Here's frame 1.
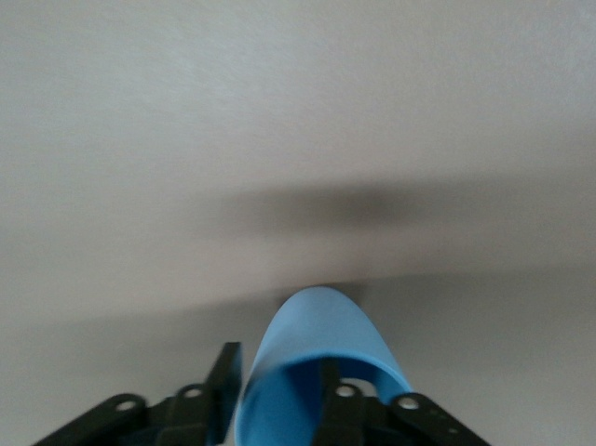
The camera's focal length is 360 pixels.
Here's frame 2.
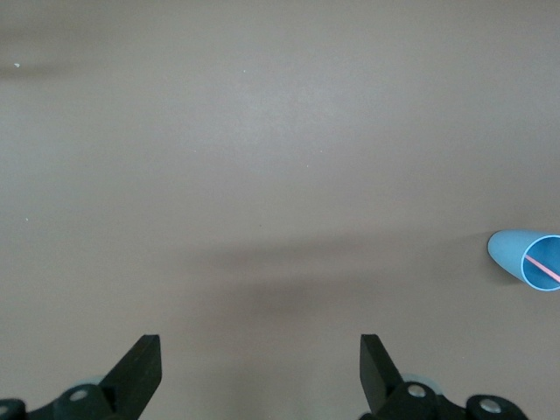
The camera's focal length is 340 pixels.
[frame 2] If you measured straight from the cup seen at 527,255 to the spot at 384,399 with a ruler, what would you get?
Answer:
Roughly 0.507 metres
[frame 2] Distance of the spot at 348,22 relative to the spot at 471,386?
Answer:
Roughly 0.653 metres
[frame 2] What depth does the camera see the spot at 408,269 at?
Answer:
Roughly 0.568 metres
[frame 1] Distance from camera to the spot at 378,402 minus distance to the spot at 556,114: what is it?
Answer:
Roughly -0.098 metres
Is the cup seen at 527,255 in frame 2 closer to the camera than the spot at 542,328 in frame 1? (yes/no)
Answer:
No
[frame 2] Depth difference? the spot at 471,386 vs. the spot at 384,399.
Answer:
Roughly 0.494 metres
